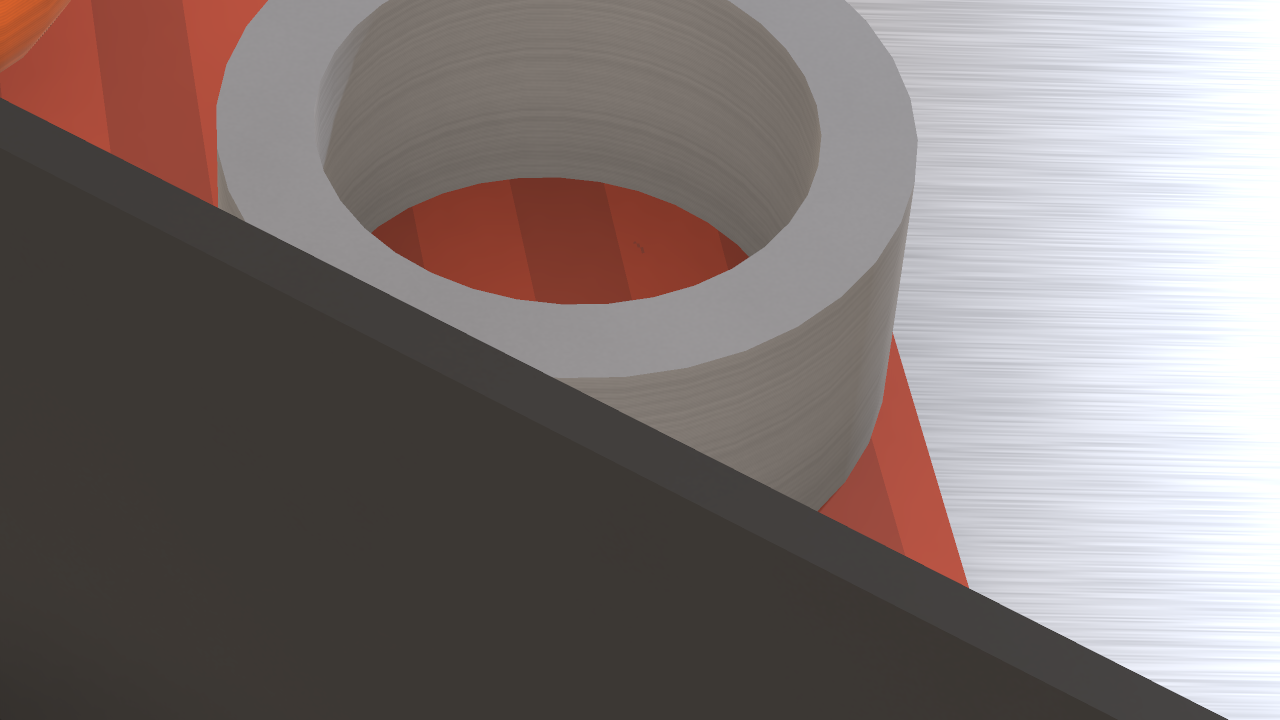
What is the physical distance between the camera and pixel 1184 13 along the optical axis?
731 mm

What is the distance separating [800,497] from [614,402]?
0.161ft

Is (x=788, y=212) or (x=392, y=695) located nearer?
(x=392, y=695)

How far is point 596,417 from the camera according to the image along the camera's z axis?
1.610 ft

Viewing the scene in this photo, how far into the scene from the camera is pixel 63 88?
69.9cm

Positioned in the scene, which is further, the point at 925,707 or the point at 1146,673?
the point at 1146,673

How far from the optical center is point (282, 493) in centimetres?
52.8

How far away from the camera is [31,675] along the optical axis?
0.590m

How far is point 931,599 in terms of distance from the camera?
474mm

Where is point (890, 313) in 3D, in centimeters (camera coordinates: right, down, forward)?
(3.8, -0.7, 63.8)

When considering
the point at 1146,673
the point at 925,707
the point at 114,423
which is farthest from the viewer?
the point at 1146,673

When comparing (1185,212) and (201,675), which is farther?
(1185,212)

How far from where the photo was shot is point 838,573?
47.6cm

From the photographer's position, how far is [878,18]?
2.381 feet

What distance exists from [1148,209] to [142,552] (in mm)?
213

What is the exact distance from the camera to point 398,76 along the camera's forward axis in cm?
66.0

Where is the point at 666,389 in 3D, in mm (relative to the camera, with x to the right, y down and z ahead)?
(4, 4, 599)

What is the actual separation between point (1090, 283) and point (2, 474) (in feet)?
0.662

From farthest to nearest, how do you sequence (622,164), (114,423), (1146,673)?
(622,164) > (1146,673) > (114,423)

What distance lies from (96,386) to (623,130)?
164 millimetres

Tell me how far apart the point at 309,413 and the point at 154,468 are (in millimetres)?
35

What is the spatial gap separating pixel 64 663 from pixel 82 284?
3.12 inches

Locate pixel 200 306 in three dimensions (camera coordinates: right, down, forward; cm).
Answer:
(-5.4, -0.7, 51.3)
